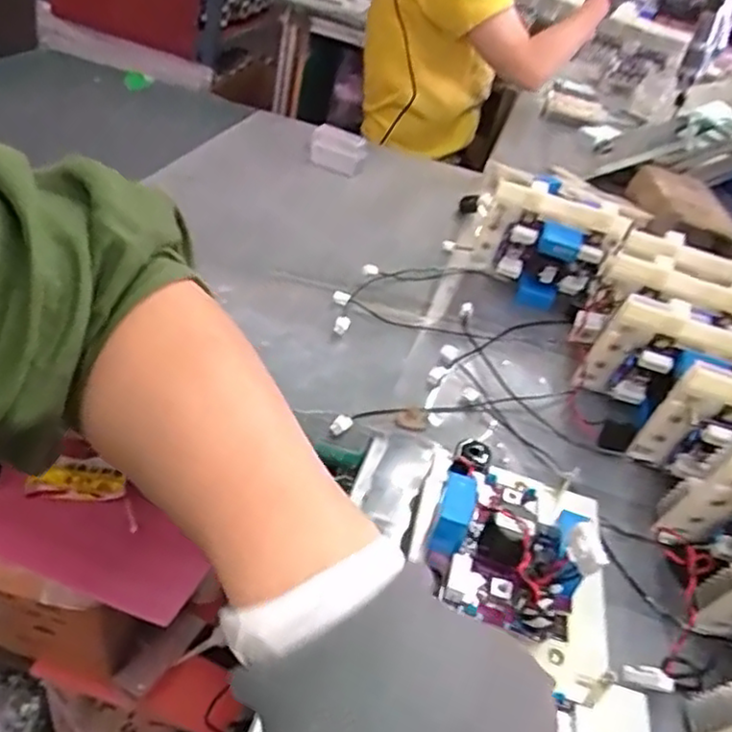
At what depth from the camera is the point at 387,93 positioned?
4.318 feet

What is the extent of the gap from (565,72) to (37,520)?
56.52 inches

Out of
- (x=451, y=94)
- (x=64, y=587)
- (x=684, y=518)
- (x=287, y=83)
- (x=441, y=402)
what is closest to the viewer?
(x=684, y=518)

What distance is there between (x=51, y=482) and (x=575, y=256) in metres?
0.69

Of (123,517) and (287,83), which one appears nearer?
(123,517)

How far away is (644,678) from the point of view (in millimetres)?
360

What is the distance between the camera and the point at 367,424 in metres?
0.49

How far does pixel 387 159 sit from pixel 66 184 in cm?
62.0

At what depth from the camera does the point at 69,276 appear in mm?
269

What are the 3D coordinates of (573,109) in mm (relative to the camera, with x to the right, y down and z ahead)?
(395, -491, 1297)

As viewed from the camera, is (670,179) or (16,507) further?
(670,179)

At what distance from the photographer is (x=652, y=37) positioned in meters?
1.70

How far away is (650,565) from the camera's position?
1.489 ft

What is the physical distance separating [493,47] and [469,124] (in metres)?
0.20

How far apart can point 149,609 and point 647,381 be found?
574mm

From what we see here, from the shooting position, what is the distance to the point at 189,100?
103.3cm

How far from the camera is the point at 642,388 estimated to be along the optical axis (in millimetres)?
547

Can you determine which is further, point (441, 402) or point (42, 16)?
point (42, 16)

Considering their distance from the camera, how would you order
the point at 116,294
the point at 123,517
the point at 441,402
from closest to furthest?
the point at 116,294 → the point at 441,402 → the point at 123,517

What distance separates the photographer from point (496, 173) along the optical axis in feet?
3.14

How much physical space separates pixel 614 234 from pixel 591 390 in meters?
0.16

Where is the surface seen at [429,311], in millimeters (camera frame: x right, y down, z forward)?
(61, -52, 646)

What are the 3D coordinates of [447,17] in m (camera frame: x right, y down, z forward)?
(0.144, -0.617, 1.203)
